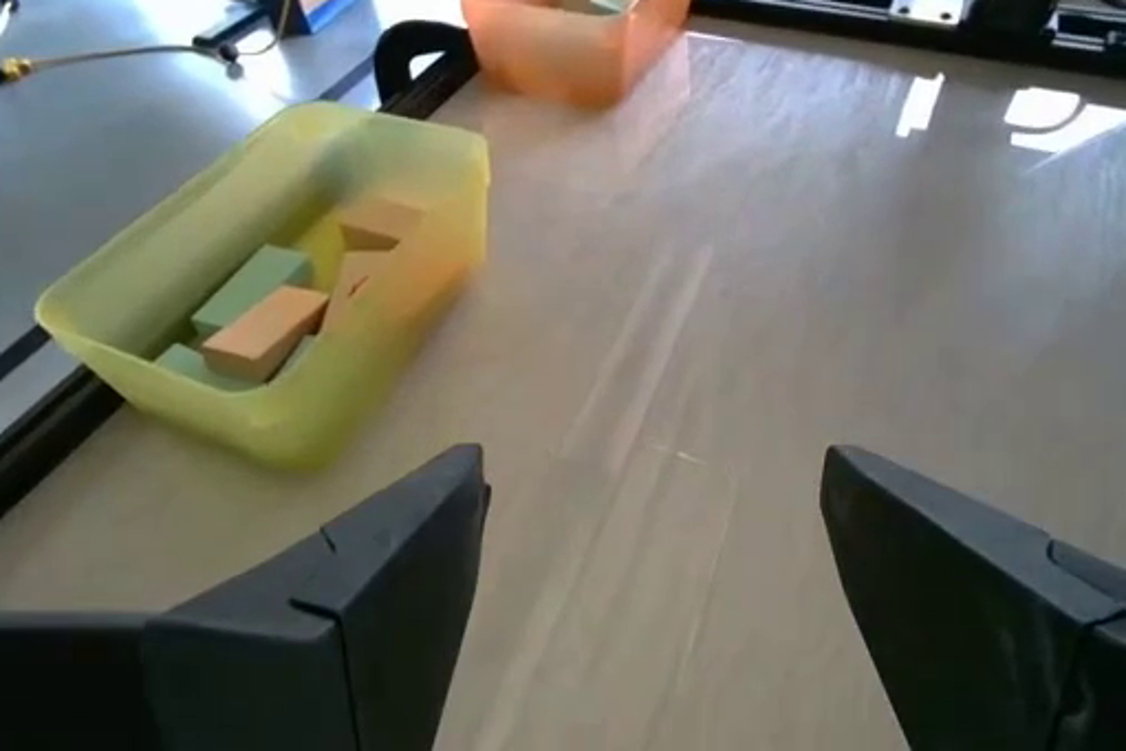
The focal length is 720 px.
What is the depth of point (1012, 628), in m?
0.065
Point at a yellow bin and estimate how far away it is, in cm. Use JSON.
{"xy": [329, 155], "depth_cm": 40.7}
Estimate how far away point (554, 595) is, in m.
0.271
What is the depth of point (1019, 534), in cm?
7.4
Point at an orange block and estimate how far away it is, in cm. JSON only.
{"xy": [245, 351], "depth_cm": 31.9}
